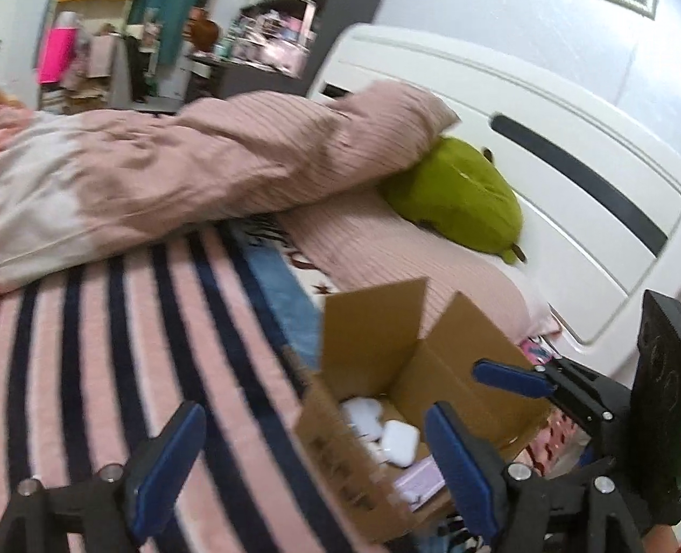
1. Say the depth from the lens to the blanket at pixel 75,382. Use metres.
The depth of the blanket at pixel 75,382 is 0.254m.
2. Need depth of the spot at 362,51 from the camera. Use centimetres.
The camera is separated from the spot at 362,51 by 110.0cm.
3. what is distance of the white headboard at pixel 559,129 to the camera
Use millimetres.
The white headboard at pixel 559,129 sits 611mm from the camera.
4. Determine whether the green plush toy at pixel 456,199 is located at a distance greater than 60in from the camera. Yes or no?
No
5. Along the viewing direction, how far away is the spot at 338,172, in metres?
The distance from the camera to the spot at 338,172 is 0.573m.
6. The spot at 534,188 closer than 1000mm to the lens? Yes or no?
Yes
